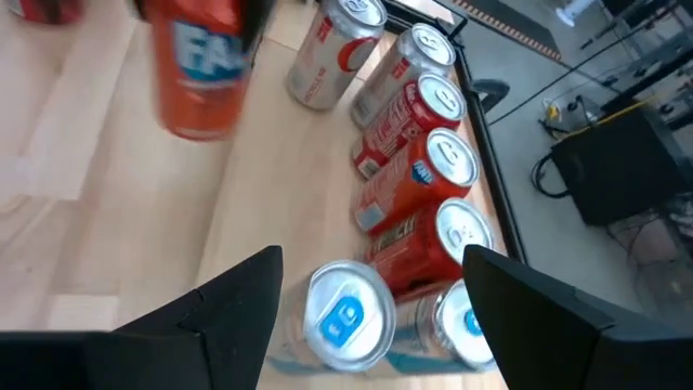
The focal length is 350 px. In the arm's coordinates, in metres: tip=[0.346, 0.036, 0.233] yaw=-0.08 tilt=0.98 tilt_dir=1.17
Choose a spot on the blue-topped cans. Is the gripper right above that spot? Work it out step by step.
Blue-topped cans: pixel (344, 316)
Going straight down, the gripper lands at: (302, 306)
Error right in the picture ≈ 0.022 m
Error up in the picture ≈ -0.002 m
Picture right, in the arm's axes = (cos(yaw), sin(yaw)) = (cos(-0.08), sin(-0.08)) = (0.997, -0.080)
Picture up, in the arm's axes = (-sin(yaw), cos(yaw)) = (0.080, 0.997)
Move = error right × picture right + error up × picture up = 0.022 × (0.997, -0.080) + (-0.002) × (0.080, 0.997) = (0.022, -0.004) m
Target = tip + move = (0.346, 0.036) + (0.022, -0.004) = (0.368, 0.032) m
Length of the move = √(0.022² + (-0.004)²) = 0.022 m
Lined up (within 0.02 m)? 0.022 ≥ 0.02, so no
